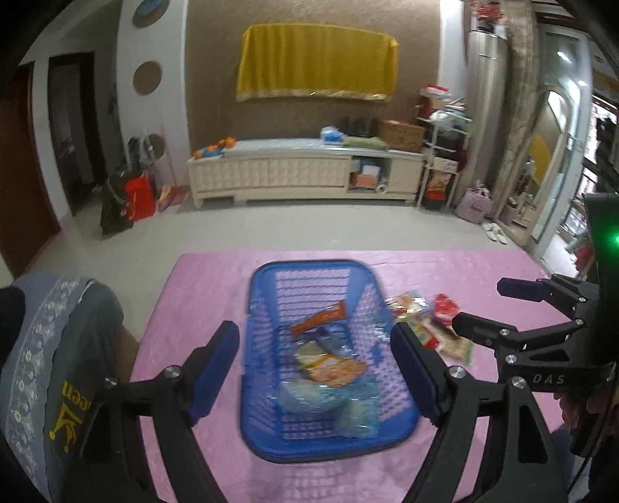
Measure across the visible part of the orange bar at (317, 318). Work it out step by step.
Physical span ~ 9.6 cm
Edges: (289, 329), (345, 308)
Apparent span = sqrt((345 - 289)**2 + (329 - 308)**2) = 60 px
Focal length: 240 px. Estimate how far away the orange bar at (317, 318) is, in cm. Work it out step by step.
Distance from the camera = focal length * physical span / apparent span = 240 * 9.6 / 60 = 38.4 cm
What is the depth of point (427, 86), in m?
1.36
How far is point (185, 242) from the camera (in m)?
1.26
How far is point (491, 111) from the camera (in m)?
1.15
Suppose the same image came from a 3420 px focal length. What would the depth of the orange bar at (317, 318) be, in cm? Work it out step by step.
Distance from the camera = focal length * physical span / apparent span = 3420 * 9.6 / 60 = 547.2 cm
